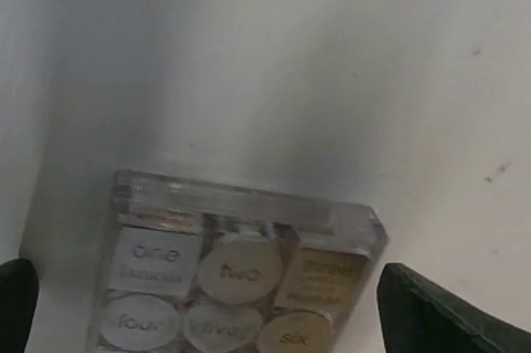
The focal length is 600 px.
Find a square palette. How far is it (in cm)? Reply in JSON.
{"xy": [222, 317], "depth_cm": 14.4}
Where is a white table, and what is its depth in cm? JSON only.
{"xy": [459, 19], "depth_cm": 12.1}
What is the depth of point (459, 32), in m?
0.122
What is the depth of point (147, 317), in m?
0.143
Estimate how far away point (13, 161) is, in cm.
13.0
